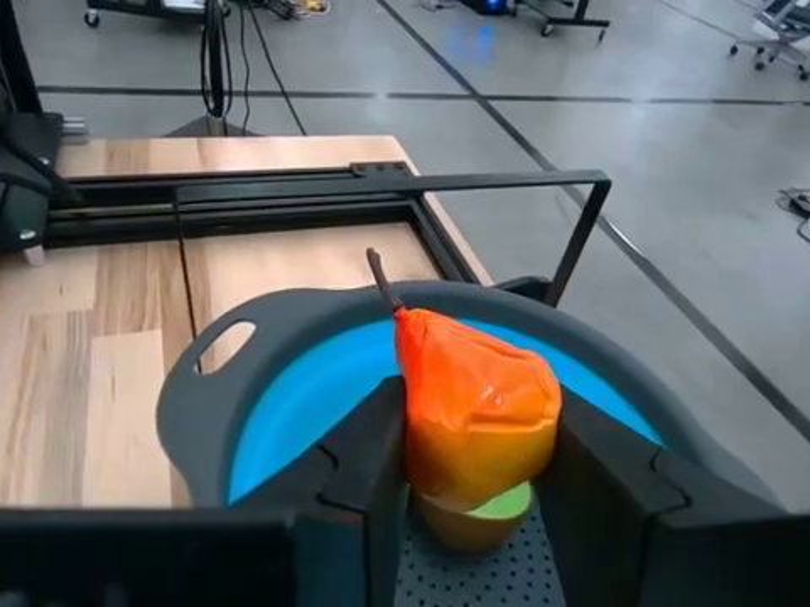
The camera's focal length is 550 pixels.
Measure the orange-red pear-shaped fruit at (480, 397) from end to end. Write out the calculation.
Real span ≈ 2.9 cm
Endpoints: (474, 329), (490, 500)
Span in pixels = √((490 − 474)² + (500 − 329)²) = 172 px
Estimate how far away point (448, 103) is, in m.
2.985
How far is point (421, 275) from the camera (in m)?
0.481
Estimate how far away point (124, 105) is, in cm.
237.8
